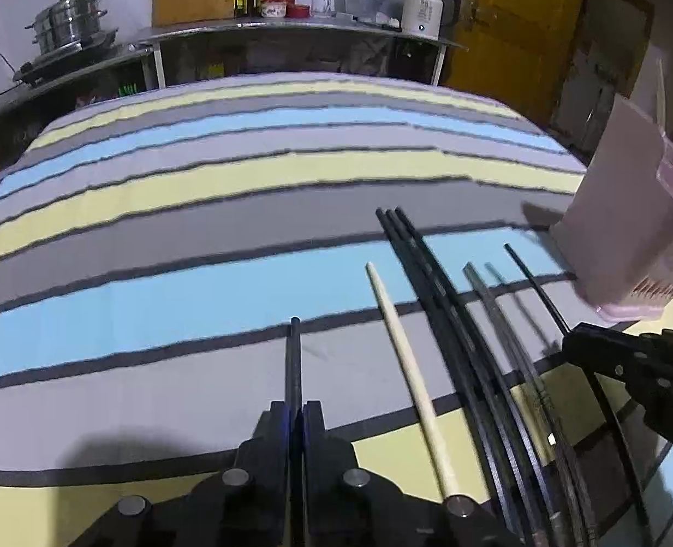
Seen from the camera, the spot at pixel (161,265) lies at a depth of 6.4 inches.
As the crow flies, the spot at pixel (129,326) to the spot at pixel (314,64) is 58.7 inches.
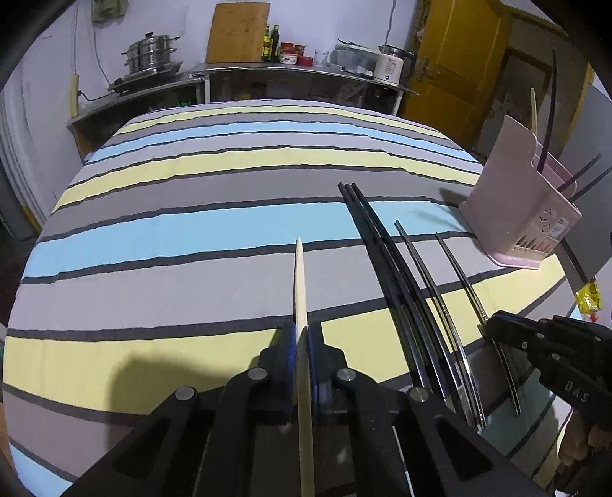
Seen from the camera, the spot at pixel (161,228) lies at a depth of 6.2 inches.
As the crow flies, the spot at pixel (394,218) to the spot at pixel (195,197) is 7.0 inches.
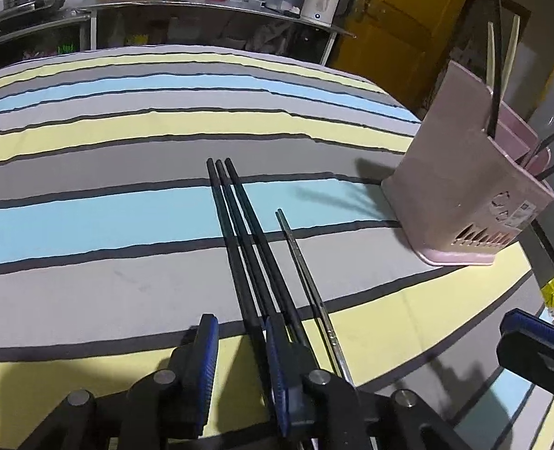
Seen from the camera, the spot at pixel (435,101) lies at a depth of 7.6 inches.
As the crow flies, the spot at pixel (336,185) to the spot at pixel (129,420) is 8.5 inches.
